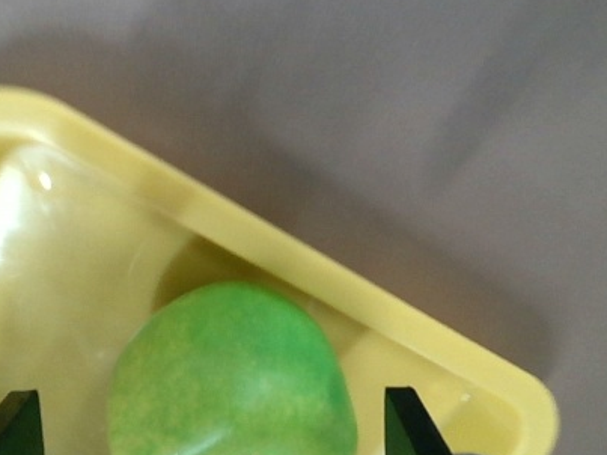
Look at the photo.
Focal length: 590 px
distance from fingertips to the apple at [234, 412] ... 0.7 centimetres
